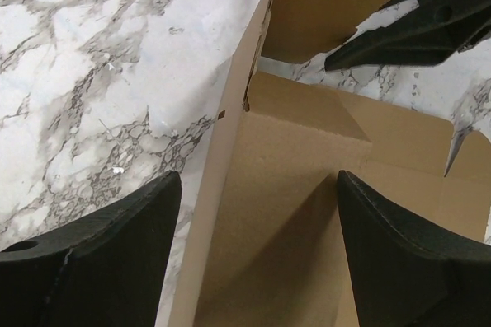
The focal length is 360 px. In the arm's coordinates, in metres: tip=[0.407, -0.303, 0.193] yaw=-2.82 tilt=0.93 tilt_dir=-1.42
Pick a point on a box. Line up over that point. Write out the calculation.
Box: at (299, 131)
Going straight down, the gripper lands at: (257, 178)
Offset right in the image: about 0.016 m
Offset up in the image: about 0.020 m
Image right, in the arm's axes = (cos(yaw), sin(yaw)) = (cos(-2.82), sin(-2.82)) = (-0.949, -0.316)
Image up, in the arm's axes = (-sin(yaw), cos(yaw)) = (0.316, -0.949)
Move = offset right * image right + offset up * image up = 0.016 * (-0.949, -0.316) + 0.020 * (0.316, -0.949) = (-0.009, -0.024) m
Target = tip + move = (0.407, -0.303) + (-0.009, -0.024) = (0.398, -0.327) m
Distance to move = sqrt((-0.009)^2 + (-0.024)^2) = 0.026 m
Lined up before the move (within 0.02 m)? 0.026 >= 0.02, so no
